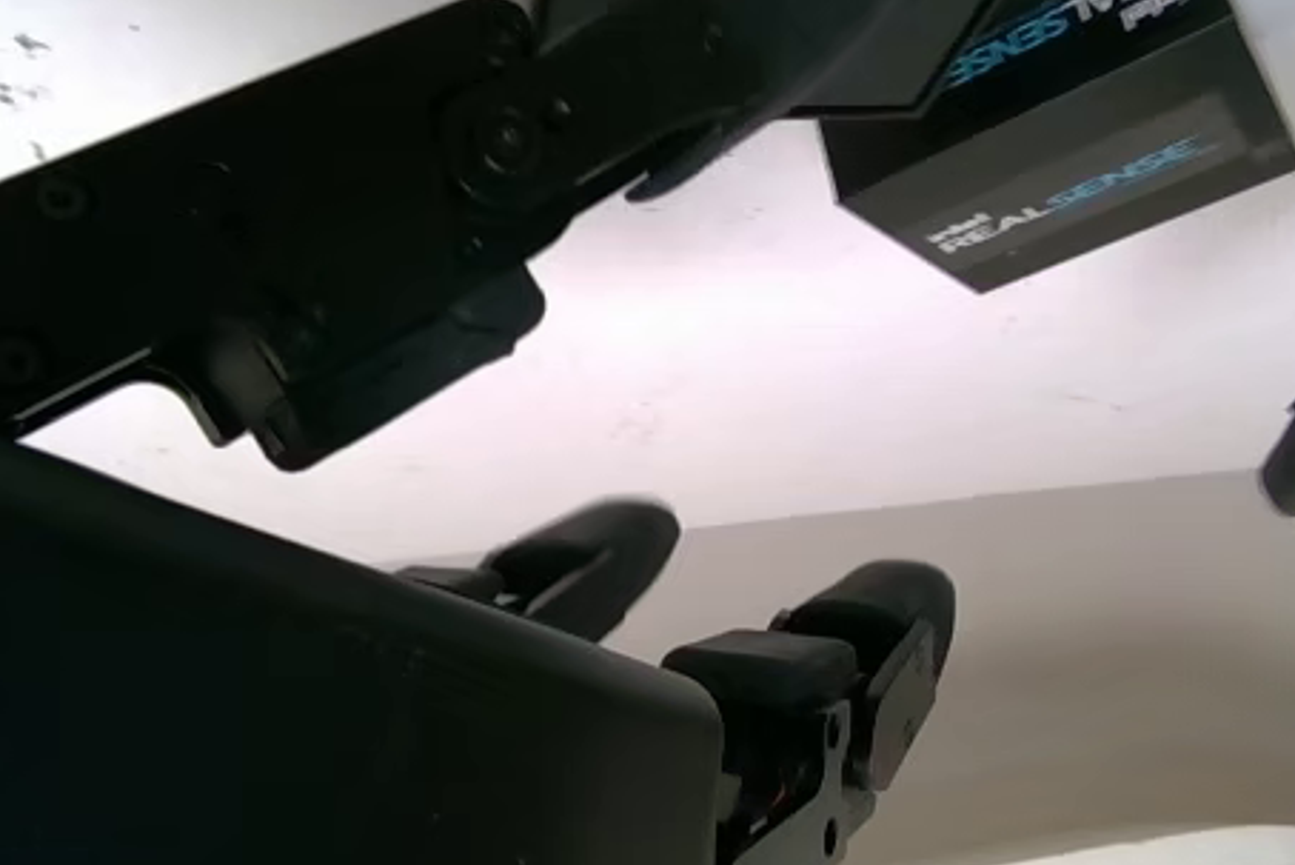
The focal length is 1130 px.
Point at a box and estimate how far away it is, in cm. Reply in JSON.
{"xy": [1111, 104], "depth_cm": 24.6}
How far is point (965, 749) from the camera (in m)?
1.110
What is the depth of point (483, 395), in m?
0.484
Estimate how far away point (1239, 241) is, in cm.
43.3
